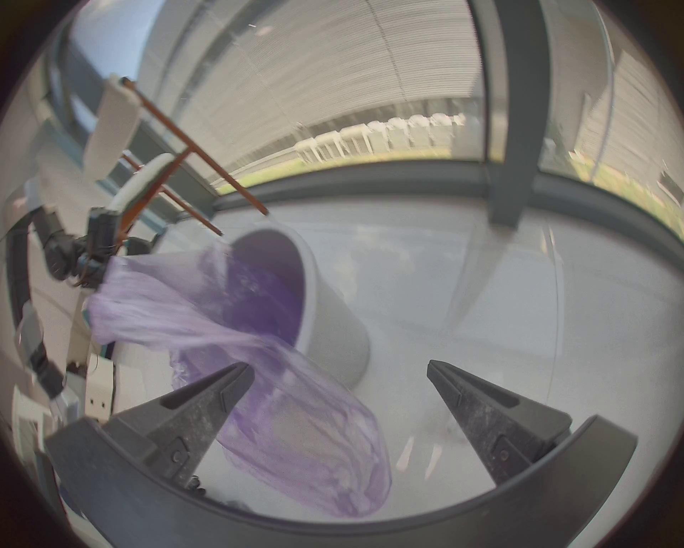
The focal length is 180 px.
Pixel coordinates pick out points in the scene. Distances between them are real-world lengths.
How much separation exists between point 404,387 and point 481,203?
42.9cm

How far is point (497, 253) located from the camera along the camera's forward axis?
296 mm

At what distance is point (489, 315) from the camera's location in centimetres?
26.2

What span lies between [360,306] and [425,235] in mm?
213

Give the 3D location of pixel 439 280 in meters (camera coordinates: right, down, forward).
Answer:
(0.193, 0.010, 0.328)

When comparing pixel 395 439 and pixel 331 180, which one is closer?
pixel 395 439

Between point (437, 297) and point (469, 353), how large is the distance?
0.372ft

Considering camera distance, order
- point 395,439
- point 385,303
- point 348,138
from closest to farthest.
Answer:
1. point 395,439
2. point 385,303
3. point 348,138

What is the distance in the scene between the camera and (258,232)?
20.1 cm

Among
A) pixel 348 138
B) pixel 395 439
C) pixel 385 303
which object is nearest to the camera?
pixel 395 439

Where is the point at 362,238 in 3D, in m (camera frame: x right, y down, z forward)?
(0.057, -0.090, 0.447)

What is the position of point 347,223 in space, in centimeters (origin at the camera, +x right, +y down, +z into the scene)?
(2.2, -13.8, 48.8)

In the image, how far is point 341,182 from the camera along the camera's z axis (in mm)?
507

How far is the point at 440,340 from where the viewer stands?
282 mm

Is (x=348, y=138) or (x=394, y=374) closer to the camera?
(x=394, y=374)

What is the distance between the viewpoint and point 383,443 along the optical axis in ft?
0.773

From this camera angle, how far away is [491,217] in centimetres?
31.2

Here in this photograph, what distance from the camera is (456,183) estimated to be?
358mm

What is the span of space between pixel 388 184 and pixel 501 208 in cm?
27.6

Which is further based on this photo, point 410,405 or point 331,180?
point 331,180

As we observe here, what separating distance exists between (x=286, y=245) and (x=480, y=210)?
0.426m

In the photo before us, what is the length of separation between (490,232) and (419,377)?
1.066 feet

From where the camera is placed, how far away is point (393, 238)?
0.411 m
